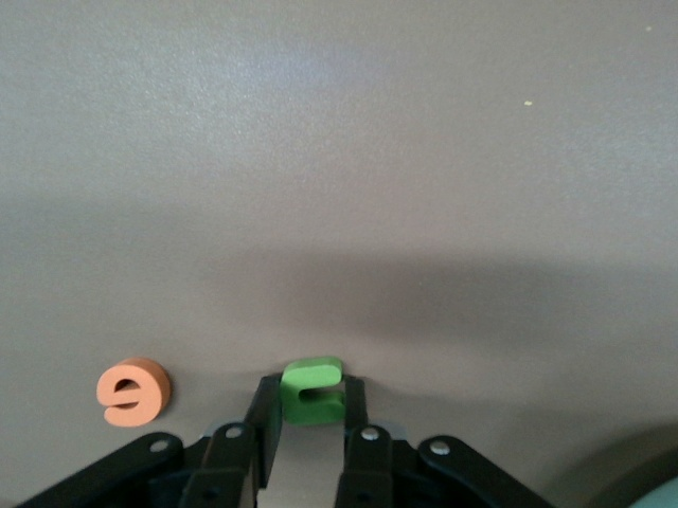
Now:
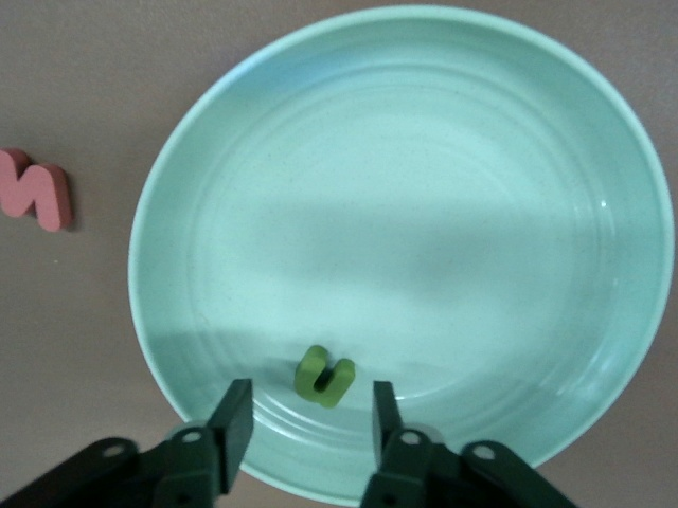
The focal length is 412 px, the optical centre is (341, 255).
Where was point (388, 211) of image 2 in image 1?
out of view
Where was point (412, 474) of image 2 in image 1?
on the gripper
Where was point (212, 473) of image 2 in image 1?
on the gripper
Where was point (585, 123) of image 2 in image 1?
out of view
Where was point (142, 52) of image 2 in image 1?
[527, 443]
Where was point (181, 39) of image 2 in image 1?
[563, 431]
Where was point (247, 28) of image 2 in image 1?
[624, 419]
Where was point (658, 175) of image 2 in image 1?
out of view
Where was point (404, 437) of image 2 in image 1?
on the gripper
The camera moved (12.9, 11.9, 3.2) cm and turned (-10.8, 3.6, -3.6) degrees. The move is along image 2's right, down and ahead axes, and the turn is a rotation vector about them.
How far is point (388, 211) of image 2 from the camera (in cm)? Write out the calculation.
Same point in image 1: out of view, so can't triangulate
Depth by eye: about 15.6 cm
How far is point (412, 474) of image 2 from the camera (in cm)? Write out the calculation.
Same point in image 1: it moves with the camera, so can't triangulate
Depth by eye: about 9.6 cm
